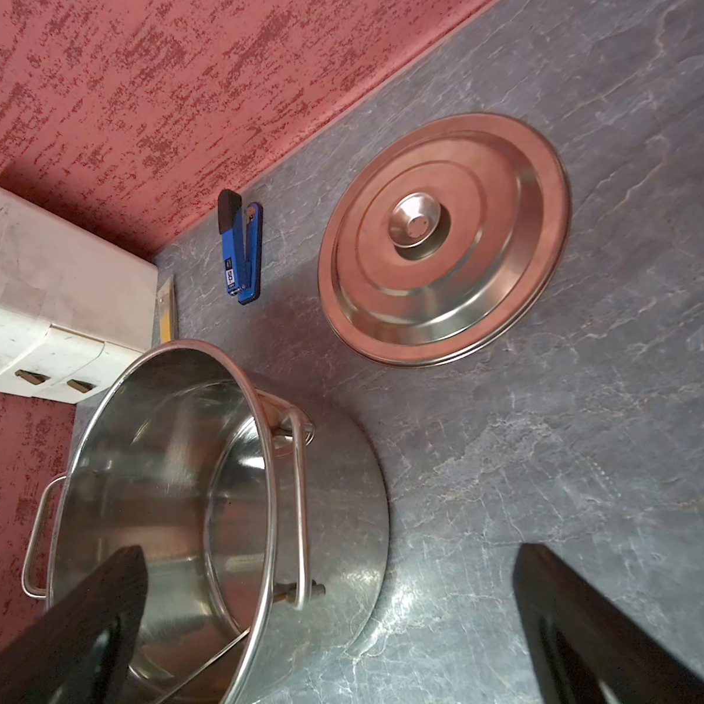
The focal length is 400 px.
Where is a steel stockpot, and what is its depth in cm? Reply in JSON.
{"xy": [254, 514], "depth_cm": 43.8}
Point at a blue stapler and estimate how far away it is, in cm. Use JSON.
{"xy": [239, 221], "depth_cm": 55.5}
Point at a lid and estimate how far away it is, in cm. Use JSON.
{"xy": [450, 221], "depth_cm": 38.2}
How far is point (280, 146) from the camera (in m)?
0.610
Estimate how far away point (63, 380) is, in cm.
67.7
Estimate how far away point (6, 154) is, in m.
0.585
